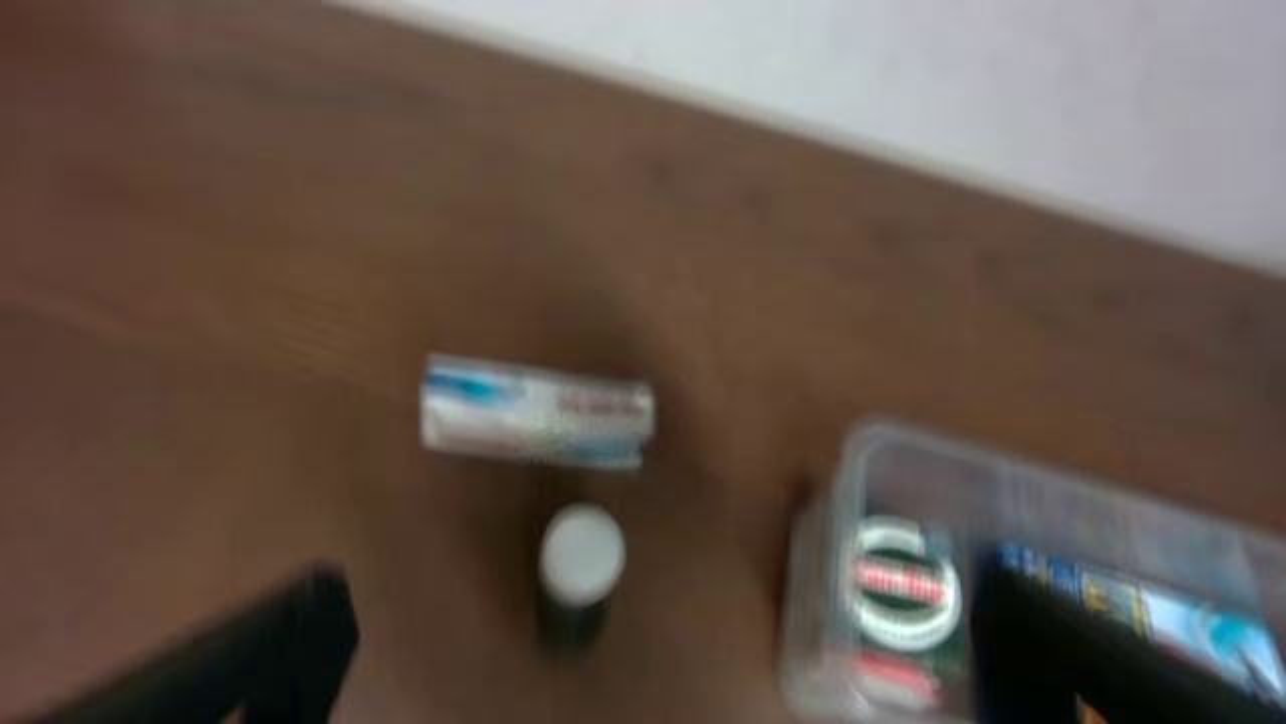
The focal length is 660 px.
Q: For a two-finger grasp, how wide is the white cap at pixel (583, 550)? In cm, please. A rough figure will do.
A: ~3 centimeters.
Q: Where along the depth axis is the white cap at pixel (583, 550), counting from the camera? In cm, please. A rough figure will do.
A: ~25 centimeters.
